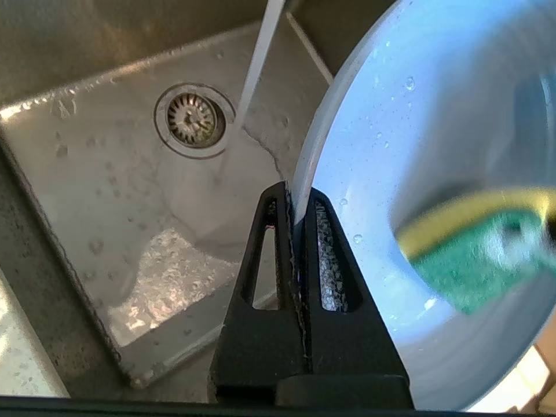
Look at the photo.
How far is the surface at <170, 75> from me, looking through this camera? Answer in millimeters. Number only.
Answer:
537
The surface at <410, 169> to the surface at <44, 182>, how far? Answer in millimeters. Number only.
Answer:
428
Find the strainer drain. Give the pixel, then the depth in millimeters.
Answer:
<193, 118>, 535 millimetres
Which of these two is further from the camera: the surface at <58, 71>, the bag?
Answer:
No bag in this image.
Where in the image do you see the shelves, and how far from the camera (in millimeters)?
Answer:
No shelves visible.
